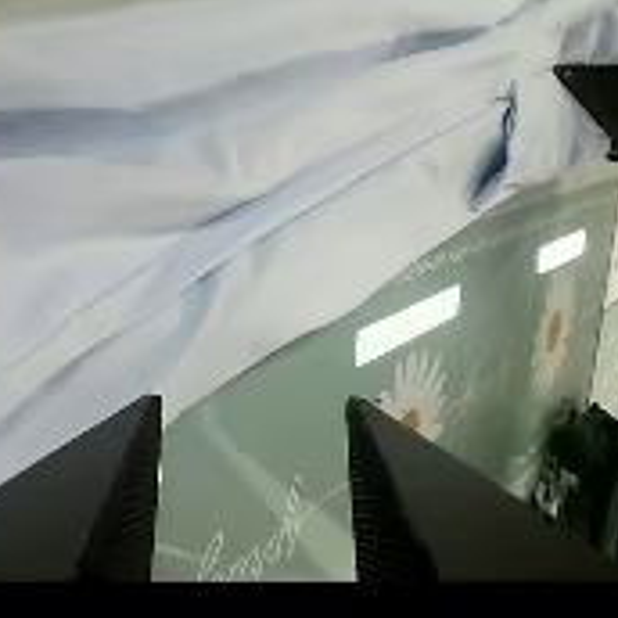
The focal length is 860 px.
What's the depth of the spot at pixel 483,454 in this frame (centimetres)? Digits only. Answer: 70.0
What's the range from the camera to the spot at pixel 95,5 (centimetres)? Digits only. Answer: 26.8
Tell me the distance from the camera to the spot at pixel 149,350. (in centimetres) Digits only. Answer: 32.2
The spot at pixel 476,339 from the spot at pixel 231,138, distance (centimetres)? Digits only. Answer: 34.2
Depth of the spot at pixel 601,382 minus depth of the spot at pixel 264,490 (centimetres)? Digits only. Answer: 62.1
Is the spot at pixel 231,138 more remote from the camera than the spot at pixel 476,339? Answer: no
